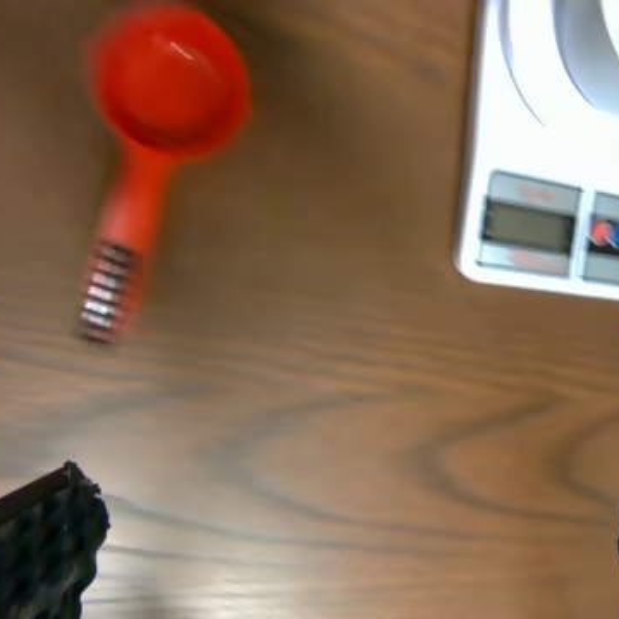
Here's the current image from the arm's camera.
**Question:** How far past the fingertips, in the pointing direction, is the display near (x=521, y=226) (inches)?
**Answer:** around 9.4in

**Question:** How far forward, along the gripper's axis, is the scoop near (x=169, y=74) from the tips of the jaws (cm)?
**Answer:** around 22.3cm

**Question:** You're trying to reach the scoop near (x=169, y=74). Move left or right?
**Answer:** left

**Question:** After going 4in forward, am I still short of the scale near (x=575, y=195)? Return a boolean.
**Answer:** true

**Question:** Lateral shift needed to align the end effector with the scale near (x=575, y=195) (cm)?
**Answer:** right 12.3cm

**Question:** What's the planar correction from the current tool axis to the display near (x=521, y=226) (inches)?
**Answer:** right 3.5in, down 1.0in

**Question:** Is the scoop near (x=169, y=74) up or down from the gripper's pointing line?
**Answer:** up

